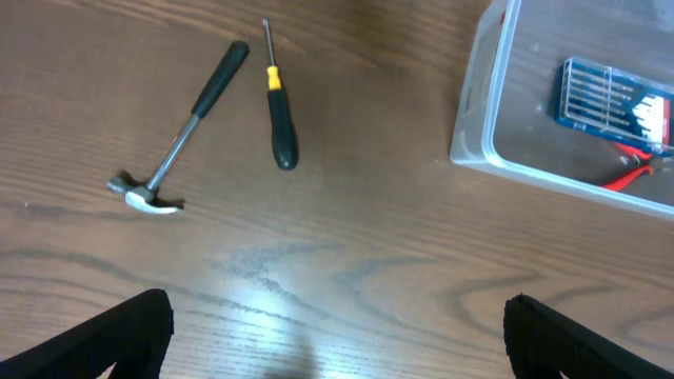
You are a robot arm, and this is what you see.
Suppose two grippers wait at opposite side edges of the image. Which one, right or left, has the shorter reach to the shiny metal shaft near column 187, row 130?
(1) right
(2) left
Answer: 2
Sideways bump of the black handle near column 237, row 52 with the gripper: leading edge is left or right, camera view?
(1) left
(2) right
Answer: 1
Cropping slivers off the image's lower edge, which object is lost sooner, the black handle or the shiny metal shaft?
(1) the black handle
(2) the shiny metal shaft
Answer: 2
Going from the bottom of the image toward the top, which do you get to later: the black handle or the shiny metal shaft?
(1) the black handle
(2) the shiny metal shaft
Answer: 1
